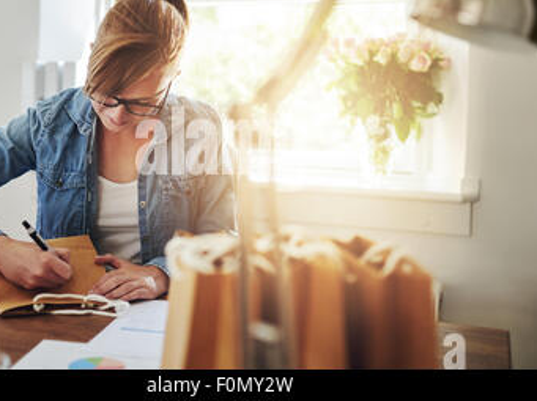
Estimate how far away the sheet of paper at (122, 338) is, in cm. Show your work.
Endpoints: (88, 343), (163, 343)
Physical size ≈ 10.6 cm
Size in the image = 163 - 88 = 75 px
Focal length ≈ 560 px
Distance from the camera = focal length × physical size / size in the image = 560 × 10.6 / 75 = 79.1 cm
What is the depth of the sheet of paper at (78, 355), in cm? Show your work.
Endpoints: (18, 360), (159, 360)
Physical size ≈ 17.8 cm
Size in the image = 159 - 18 = 141 px
Distance from the camera = focal length × physical size / size in the image = 560 × 17.8 / 141 = 70.7 cm
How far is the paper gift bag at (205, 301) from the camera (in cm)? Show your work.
Endpoints: (200, 234), (200, 368)
Physical size ≈ 12.1 cm
Size in the image = 368 - 234 = 134 px
Distance from the camera = focal length × physical size / size in the image = 560 × 12.1 / 134 = 50.6 cm
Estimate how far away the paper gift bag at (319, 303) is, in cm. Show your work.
Endpoints: (311, 239), (325, 369)
Physical size ≈ 11.3 cm
Size in the image = √((325 - 311)² + (369 - 239)²) = 131 px
Distance from the camera = focal length × physical size / size in the image = 560 × 11.3 / 131 = 48.3 cm
